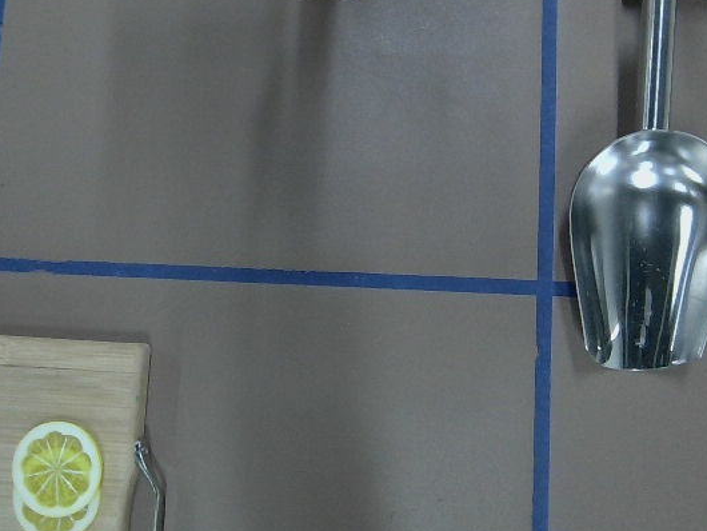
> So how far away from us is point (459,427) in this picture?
0.404 m
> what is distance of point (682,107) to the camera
0.411 m
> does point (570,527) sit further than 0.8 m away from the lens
no
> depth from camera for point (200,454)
0.412 m
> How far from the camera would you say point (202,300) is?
0.420 m
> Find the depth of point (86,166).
0.432 m
